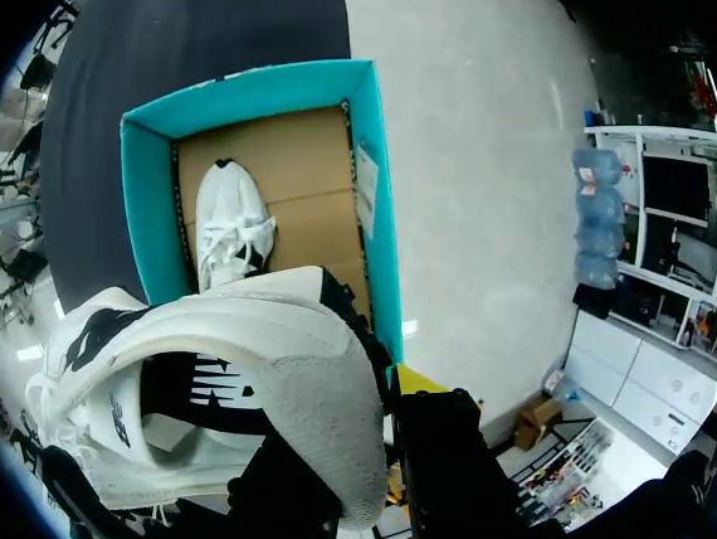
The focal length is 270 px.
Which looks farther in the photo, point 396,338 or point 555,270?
point 555,270

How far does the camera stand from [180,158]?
0.316 metres

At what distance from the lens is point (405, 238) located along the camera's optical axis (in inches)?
50.66

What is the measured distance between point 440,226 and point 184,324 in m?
1.350

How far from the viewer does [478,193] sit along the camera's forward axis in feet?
4.338

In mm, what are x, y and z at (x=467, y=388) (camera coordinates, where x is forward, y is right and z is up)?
(1701, 787, -878)

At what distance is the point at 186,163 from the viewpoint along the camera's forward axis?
0.321 meters

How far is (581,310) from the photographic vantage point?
183.5 centimetres

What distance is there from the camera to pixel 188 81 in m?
0.285

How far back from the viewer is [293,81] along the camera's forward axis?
0.237m

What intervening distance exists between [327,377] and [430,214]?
130.1 centimetres

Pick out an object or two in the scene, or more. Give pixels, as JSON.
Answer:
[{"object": "white shoe", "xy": [213, 377]}]

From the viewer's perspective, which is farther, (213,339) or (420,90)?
(420,90)

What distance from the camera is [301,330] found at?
8.3cm

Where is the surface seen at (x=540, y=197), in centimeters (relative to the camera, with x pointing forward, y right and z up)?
(144.4, 121.4, 49.4)

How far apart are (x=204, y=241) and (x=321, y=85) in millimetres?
235

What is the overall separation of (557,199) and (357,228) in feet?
6.118

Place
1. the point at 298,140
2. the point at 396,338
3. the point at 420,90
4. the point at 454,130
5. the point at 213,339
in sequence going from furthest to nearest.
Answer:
1. the point at 454,130
2. the point at 420,90
3. the point at 298,140
4. the point at 396,338
5. the point at 213,339
